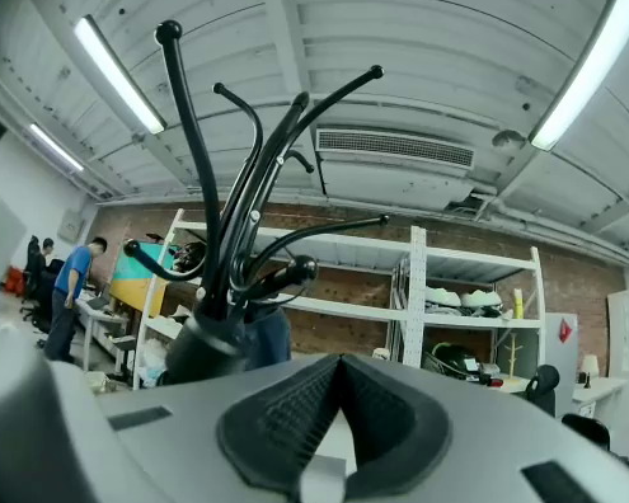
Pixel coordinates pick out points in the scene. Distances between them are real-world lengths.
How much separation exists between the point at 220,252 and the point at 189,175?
10.286ft

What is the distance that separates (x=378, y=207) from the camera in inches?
72.29

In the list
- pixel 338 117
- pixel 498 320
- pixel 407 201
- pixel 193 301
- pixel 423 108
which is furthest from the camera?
pixel 193 301

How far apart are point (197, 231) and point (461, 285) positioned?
2.471 meters

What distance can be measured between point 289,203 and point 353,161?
934mm

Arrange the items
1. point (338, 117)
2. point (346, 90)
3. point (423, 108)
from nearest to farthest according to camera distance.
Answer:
1. point (346, 90)
2. point (423, 108)
3. point (338, 117)

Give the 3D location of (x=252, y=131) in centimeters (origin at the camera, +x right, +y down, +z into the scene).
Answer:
(-63.4, -116.9, 172.4)

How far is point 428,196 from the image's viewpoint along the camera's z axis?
61.34 inches

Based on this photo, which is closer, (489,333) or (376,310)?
(376,310)

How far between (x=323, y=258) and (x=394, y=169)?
3.202 feet

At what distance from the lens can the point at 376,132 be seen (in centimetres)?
127.9

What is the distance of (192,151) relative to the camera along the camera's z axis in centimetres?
15.4

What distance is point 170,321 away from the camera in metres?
1.404

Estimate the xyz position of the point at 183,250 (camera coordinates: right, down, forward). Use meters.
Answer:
(-1.062, -0.014, 1.447)

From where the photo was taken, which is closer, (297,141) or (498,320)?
(498,320)

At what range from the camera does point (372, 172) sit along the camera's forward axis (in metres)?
1.514

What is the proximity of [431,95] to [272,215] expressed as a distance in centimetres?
187.7

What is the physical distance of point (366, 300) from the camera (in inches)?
63.87

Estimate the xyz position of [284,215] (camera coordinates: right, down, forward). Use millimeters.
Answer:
(-343, -404, 2151)

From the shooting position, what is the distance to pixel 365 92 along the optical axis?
1174 millimetres

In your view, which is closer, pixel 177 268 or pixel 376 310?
pixel 376 310

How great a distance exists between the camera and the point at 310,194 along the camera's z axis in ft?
6.782

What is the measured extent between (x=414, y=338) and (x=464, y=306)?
517mm
